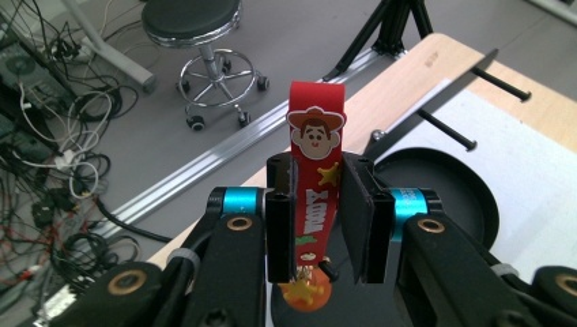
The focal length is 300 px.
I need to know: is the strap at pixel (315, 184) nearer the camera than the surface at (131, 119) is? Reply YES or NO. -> YES
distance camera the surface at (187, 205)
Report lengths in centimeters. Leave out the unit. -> 105.7
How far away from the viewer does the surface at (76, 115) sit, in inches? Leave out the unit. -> 49.6
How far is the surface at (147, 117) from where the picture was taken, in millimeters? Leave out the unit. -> 1251
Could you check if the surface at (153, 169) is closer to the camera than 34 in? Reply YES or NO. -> NO
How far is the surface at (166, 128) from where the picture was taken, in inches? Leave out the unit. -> 47.9
